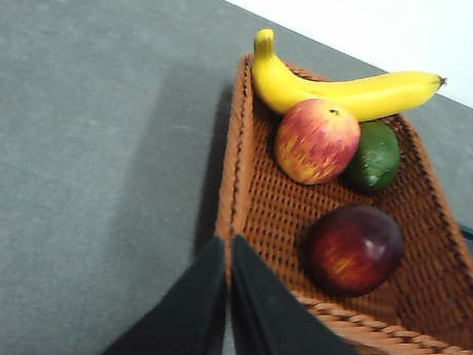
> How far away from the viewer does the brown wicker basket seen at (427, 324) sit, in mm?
331
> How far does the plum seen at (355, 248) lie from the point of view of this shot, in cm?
31.0
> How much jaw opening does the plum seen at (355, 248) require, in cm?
7.1
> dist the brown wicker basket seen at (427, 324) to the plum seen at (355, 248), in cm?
8.4
